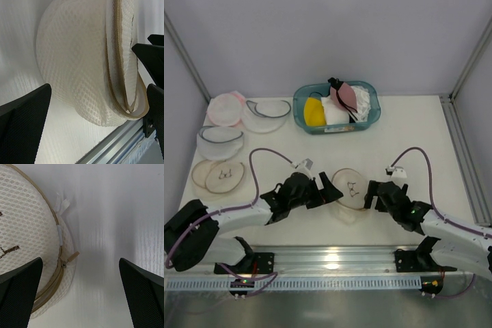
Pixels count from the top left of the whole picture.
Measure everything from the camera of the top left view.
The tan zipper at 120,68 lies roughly 3.4 centimetres from the fingertips.
